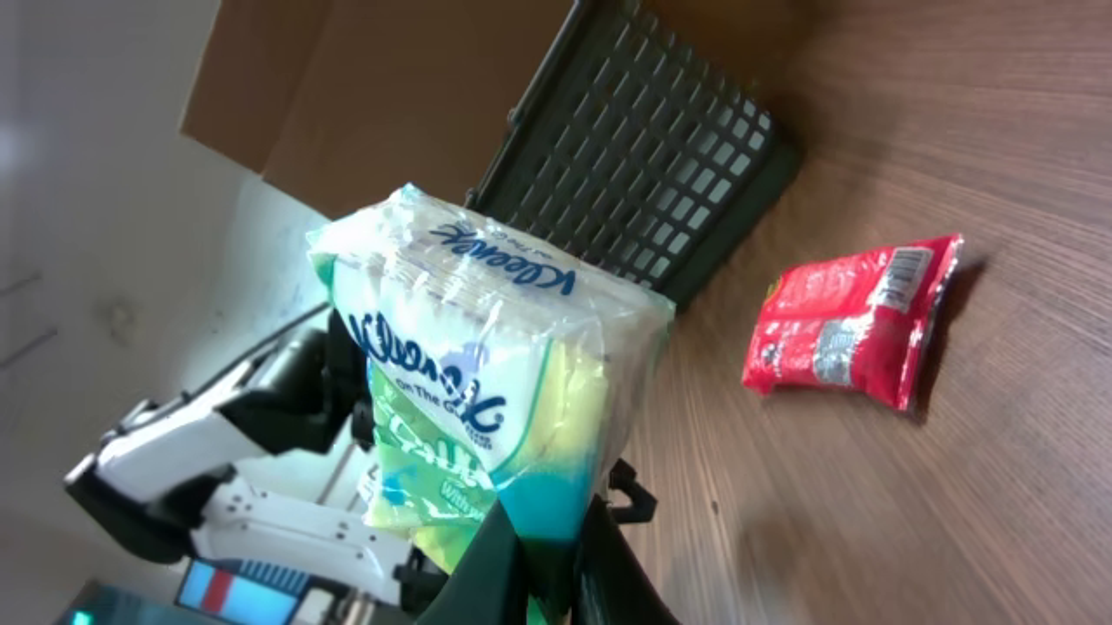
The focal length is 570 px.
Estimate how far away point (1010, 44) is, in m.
0.391
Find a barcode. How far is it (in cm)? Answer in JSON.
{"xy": [900, 278], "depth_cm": 33.7}
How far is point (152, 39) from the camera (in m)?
2.576
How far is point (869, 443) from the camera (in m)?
0.335
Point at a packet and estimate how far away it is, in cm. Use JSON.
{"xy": [847, 311], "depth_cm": 35.7}
